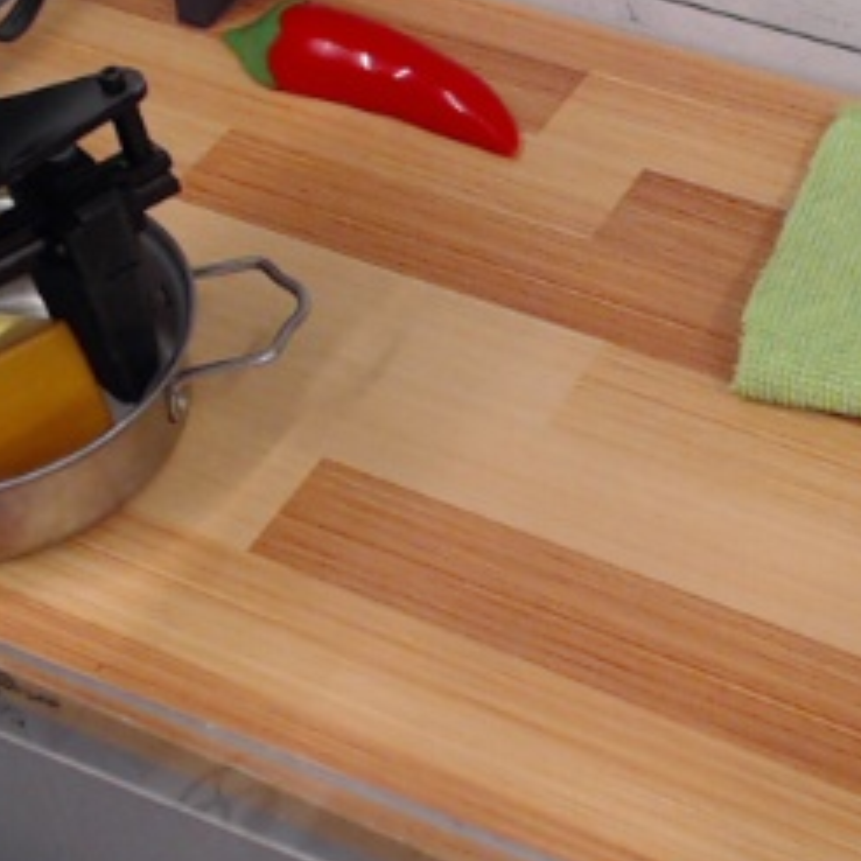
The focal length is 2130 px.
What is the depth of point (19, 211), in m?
0.444
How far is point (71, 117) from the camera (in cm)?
43.5
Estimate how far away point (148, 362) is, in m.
0.465
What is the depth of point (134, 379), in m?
0.465
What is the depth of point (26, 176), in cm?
45.3
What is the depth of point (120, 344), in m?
0.457
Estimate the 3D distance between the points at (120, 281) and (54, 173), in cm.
2.6
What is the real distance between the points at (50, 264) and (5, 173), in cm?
4.2
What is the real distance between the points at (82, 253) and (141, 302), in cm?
2.0
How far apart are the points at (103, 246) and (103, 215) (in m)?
0.007
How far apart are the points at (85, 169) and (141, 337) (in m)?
0.040
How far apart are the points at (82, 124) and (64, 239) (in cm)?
2.4
